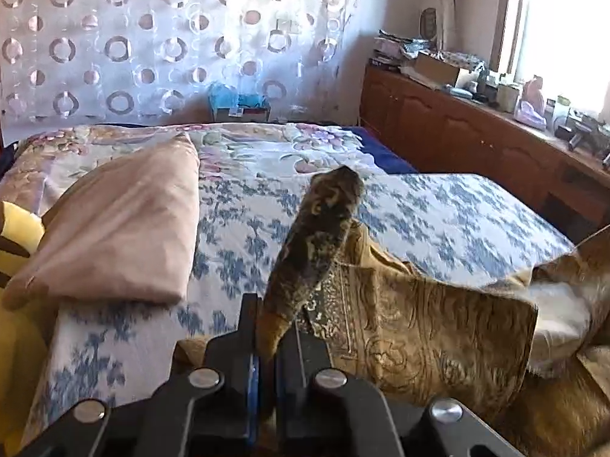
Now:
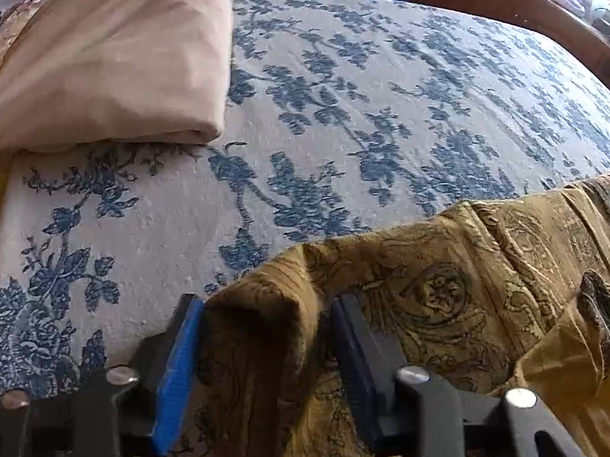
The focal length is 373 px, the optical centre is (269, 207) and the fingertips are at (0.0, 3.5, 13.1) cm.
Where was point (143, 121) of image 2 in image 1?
[140, 291]
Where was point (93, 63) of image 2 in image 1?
[110, 251]
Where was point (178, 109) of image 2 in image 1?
[160, 285]
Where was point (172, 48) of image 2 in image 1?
[157, 244]
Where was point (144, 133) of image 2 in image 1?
[140, 296]
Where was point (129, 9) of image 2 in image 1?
[130, 209]
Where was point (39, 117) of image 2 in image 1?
[80, 281]
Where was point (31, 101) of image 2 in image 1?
[74, 269]
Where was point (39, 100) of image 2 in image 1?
[79, 270]
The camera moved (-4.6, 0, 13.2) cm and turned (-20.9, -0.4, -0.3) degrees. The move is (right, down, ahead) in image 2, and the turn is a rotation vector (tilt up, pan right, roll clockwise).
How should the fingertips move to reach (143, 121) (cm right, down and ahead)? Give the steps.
Match in image 1: (140, 291)
Lens distortion: too large to triangulate
Depth by eye ~ 15.6 cm
Right of the camera ~ -5.6 cm
Down from the camera ~ -3.8 cm
Offset = (right, down, depth) - fingertips = (-5.6, -3.8, 15.6) - (0.0, 3.5, 13.1) = (-5.6, -7.3, 2.5) cm
Between the fingers? no
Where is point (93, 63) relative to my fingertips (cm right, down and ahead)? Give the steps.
Match in image 1: (110, 251)
Lens distortion: too large to triangulate
Depth by eye ~ 16.3 cm
Right of the camera ~ -8.9 cm
Down from the camera ~ -7.3 cm
Offset = (right, down, depth) - fingertips = (-8.9, -7.3, 16.3) - (0.0, 3.5, 13.1) = (-8.9, -10.8, 3.2) cm
Between the fingers? no
